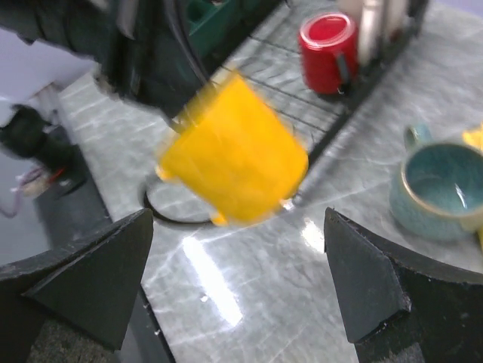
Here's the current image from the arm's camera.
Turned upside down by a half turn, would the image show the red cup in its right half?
no
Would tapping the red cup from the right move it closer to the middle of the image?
yes
